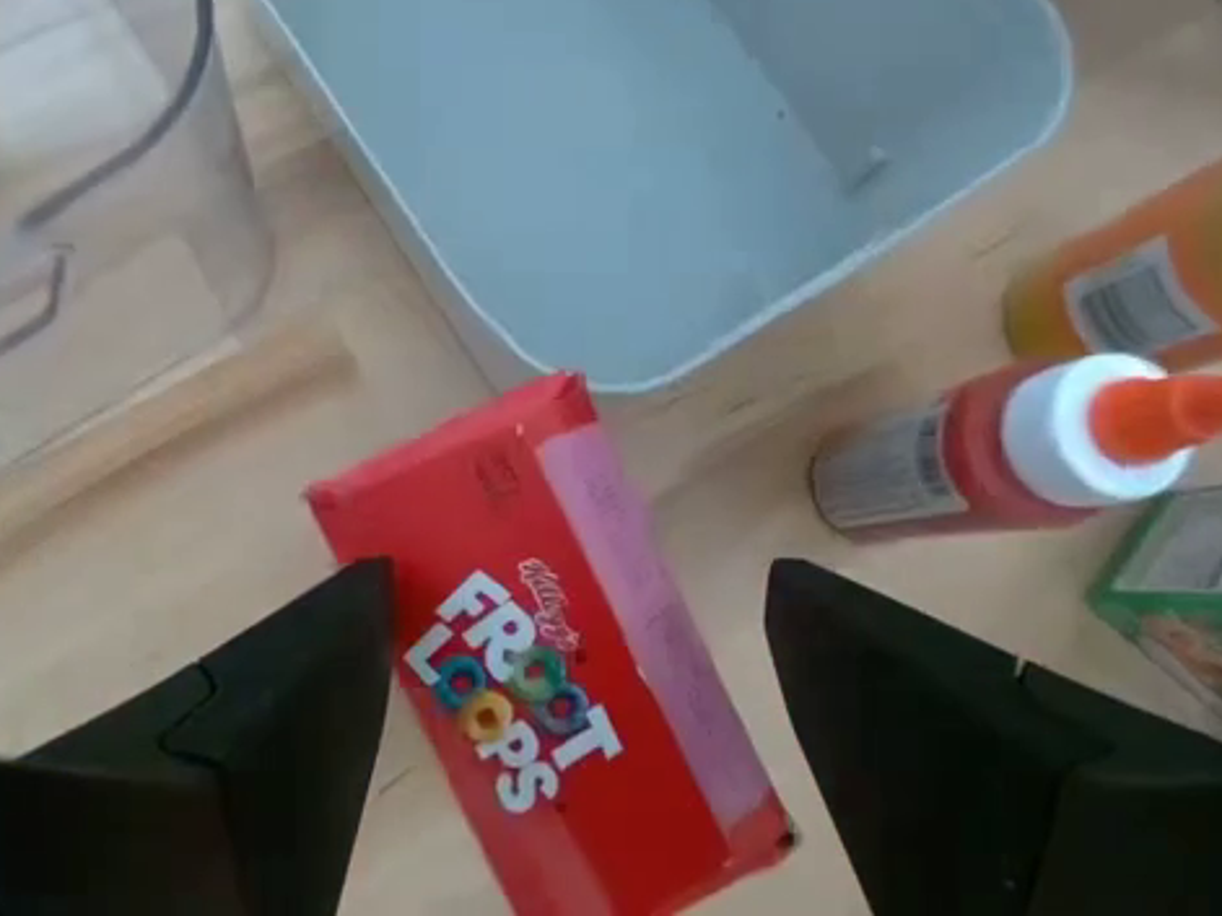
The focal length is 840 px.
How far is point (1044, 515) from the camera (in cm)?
16.1
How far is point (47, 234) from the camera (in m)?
0.232
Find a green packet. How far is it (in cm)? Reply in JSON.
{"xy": [1215, 582], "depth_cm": 20.5}
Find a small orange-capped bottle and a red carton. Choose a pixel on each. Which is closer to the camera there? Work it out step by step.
Small orange-capped bottle: at (1049, 445), depth ≈ 15.1 cm
Red carton: at (559, 673), depth ≈ 10.4 cm
Compare the depths: 10.4 < 15.1
Closer to the camera: red carton
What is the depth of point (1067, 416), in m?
0.150
